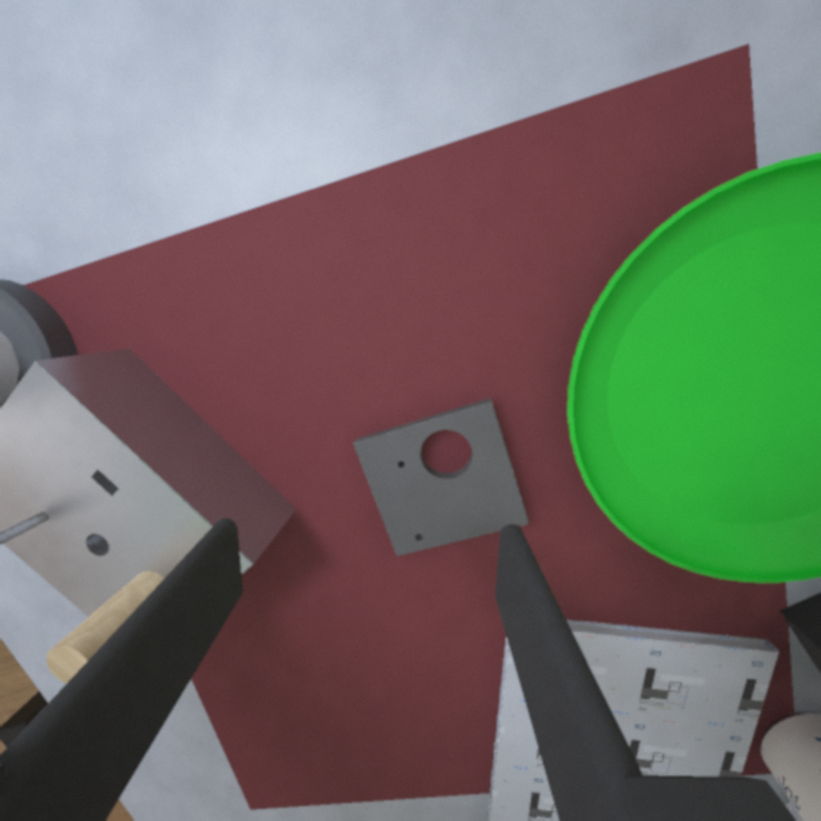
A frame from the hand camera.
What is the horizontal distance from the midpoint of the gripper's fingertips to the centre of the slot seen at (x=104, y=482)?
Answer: About 5.8 inches
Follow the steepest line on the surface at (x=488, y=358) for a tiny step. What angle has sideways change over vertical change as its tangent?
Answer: About 90°
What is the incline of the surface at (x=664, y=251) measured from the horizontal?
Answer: About 27°
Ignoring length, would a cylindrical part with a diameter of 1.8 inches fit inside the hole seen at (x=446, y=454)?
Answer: No
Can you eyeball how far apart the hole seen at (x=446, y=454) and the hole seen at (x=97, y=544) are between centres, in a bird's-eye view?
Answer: About 7.0 inches
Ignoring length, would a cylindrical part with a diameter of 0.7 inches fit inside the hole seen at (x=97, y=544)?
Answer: No
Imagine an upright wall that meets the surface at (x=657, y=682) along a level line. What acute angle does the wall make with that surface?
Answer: About 90°
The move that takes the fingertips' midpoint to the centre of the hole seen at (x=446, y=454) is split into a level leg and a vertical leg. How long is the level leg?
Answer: About 0.9 inches
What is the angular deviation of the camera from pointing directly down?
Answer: About 16°
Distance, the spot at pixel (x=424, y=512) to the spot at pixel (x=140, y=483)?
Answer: About 5.7 inches
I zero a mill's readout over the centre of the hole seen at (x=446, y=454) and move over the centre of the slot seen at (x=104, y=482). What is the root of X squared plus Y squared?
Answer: About 6.5 inches
